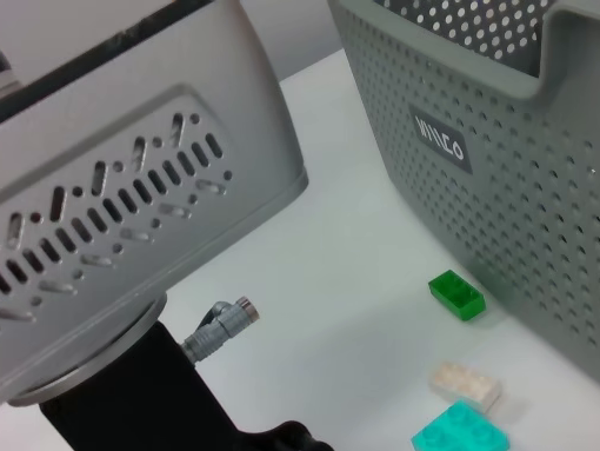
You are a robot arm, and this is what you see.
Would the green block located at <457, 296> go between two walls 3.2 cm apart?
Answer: Yes.
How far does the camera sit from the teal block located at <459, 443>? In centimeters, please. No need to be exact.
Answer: 32
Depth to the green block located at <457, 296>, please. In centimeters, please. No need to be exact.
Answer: 39
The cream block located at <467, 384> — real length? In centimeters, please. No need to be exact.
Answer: 3
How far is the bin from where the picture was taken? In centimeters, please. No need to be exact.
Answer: 28
